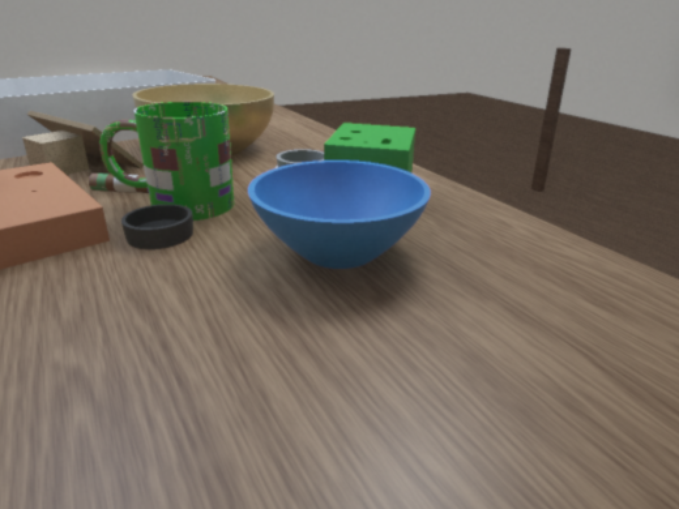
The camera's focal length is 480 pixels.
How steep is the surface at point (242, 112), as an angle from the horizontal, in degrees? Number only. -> 84
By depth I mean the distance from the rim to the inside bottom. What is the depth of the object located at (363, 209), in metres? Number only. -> 0.05
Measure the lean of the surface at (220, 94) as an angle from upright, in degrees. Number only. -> 8
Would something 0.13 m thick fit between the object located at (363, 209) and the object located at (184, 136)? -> No
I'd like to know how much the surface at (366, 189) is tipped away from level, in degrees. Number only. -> 58
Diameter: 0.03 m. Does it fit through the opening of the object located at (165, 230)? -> Yes
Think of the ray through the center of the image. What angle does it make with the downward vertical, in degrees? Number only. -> 62
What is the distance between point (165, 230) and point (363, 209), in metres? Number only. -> 0.17
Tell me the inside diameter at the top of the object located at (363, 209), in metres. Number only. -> 0.14
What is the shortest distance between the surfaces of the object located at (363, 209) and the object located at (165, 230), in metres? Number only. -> 0.07
